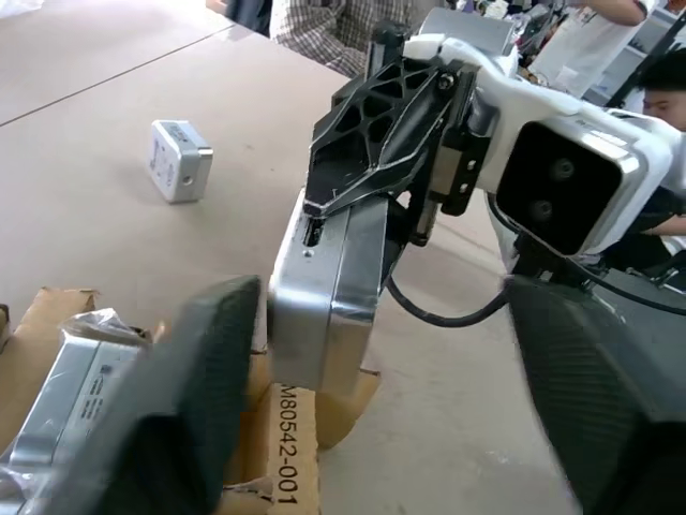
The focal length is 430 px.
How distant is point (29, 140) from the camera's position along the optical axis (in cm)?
25.8

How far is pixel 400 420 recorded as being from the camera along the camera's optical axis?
217mm

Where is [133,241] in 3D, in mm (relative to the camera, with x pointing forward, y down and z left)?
(232, -10, 115)

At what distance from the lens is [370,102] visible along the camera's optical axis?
128mm

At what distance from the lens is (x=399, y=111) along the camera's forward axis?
4.69 inches

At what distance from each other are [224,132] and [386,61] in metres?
0.238

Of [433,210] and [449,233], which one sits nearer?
[433,210]

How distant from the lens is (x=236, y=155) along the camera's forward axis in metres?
0.339

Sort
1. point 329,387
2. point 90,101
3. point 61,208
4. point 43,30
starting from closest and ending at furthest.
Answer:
point 329,387 < point 61,208 < point 90,101 < point 43,30

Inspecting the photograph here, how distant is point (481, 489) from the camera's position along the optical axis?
204 millimetres

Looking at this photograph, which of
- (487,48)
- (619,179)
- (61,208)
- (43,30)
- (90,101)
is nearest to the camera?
(619,179)

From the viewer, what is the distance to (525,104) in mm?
141

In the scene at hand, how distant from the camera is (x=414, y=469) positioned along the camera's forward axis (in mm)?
198

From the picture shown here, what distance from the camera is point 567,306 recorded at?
0.262ft

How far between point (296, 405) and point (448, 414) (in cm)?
11.0

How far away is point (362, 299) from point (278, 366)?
0.028 meters

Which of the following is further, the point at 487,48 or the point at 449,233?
the point at 449,233

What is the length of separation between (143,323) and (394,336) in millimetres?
141

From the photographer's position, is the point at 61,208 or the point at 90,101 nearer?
the point at 61,208

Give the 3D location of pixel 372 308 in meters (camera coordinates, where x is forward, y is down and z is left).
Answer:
(0.088, 0.010, -0.006)

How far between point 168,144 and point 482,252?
0.896 feet

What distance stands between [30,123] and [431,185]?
0.880 feet

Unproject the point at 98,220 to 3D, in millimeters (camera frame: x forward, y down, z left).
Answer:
(233, -22, 136)
